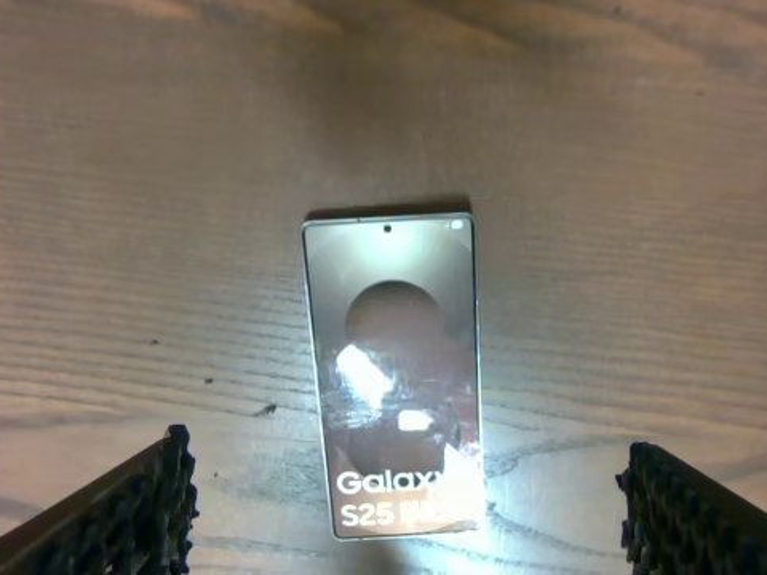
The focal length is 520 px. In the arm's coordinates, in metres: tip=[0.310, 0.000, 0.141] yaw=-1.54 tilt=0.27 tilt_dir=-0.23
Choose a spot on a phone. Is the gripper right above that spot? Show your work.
Phone: at (390, 264)
Going straight down, the gripper lands at: (398, 300)
Gap right in the image ≈ -0.003 m
Gap up in the image ≈ 0.017 m
Image right, in the arm's axes = (cos(yaw), sin(yaw)) = (cos(-1.54), sin(-1.54)) = (0.031, -1.000)
Image up, in the arm's axes = (-sin(yaw), cos(yaw)) = (1.000, 0.031)
Move = gap right × image right + gap up × image up = -0.003 × (0.031, -1.000) + 0.017 × (1.000, 0.031) = (0.017, 0.004) m
Goal = tip + move = (0.310, 0.000) + (0.017, 0.004) = (0.327, 0.004) m
Length of the move = √(0.017² + 0.004²) = 0.017 m
Lined up (within 0.02 m)? 0.017 < 0.02, so yes
